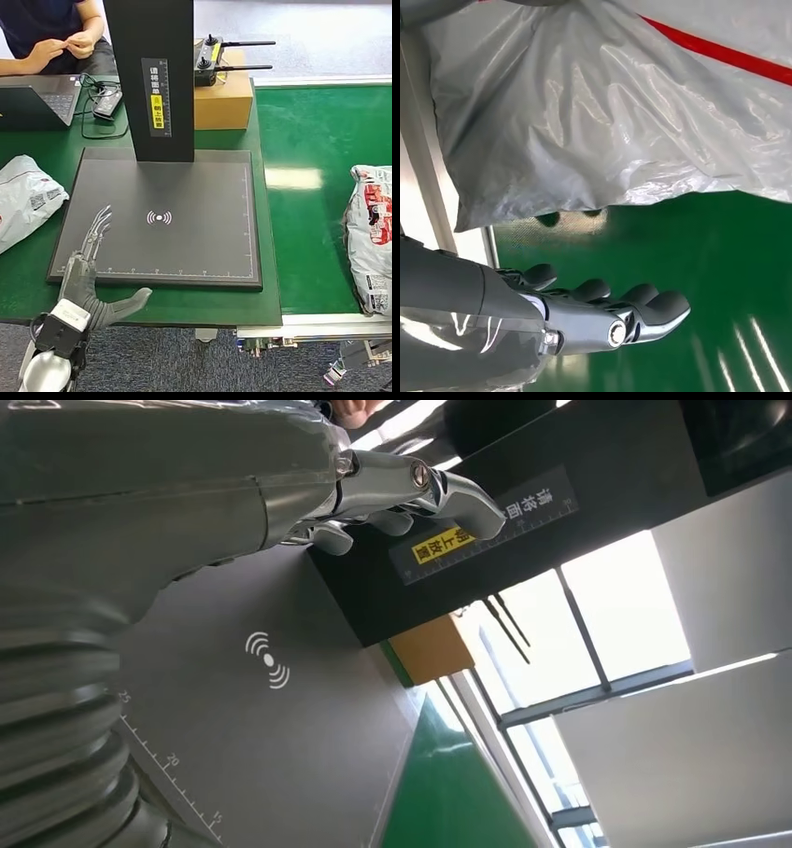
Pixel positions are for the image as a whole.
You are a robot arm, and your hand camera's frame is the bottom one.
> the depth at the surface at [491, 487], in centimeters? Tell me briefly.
The surface at [491, 487] sits 41.6 cm from the camera.
